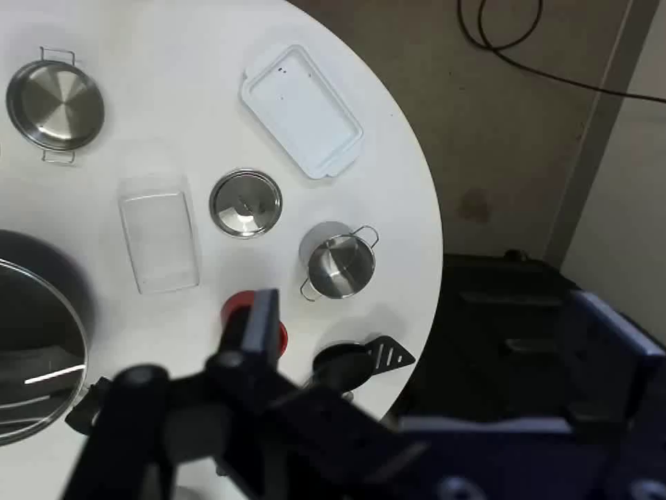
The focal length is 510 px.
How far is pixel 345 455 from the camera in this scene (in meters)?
0.081

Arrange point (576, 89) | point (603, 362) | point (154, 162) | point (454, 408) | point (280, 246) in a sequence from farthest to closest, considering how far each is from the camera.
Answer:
point (576, 89), point (454, 408), point (280, 246), point (154, 162), point (603, 362)

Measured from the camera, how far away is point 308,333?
2.565ft

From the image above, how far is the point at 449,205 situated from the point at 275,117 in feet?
3.851

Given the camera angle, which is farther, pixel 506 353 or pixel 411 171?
pixel 506 353

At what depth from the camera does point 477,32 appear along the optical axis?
1.526 metres

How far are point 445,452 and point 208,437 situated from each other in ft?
0.177

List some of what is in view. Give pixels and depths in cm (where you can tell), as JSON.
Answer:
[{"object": "clear plastic container", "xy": [159, 242]}, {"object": "taller steel pot", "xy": [341, 267], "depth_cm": 66.8}, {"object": "smaller steel lid", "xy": [245, 203], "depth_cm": 67.1}]

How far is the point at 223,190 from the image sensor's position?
657 mm

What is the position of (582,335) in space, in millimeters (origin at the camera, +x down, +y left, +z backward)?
(24, -72, -148)

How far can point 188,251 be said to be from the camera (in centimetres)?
65.9

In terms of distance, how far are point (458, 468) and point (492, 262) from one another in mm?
1486

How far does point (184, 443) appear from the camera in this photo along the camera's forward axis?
109 millimetres

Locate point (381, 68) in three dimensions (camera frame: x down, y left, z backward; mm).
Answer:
(-529, -142, -1486)

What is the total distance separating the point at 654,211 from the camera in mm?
1513

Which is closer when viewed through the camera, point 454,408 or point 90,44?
point 90,44

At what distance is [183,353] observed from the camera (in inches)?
29.19

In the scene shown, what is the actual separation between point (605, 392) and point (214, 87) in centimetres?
57.3
